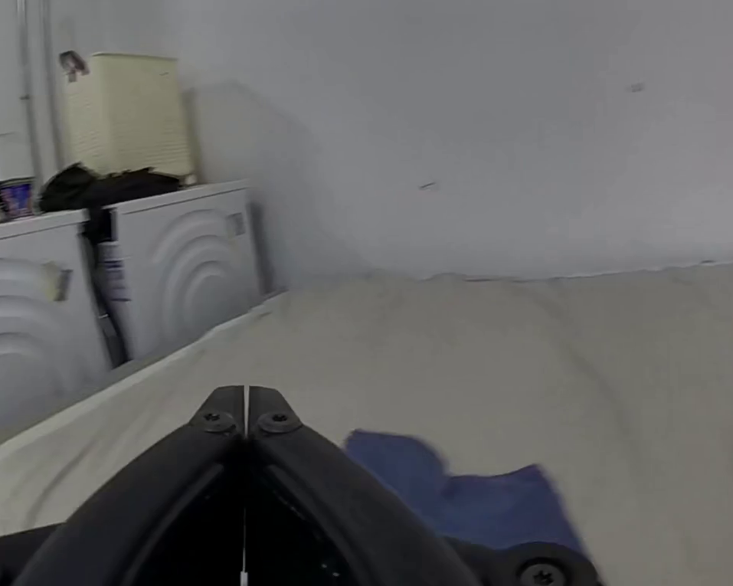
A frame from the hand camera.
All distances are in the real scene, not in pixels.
dist the point at (228, 34) to the point at (543, 260) - 1331 mm.
camera range to the point at (557, 80) - 1045 mm.
range to the point at (526, 32) - 1024 mm.
depth at the point at (460, 66) - 1125 mm.
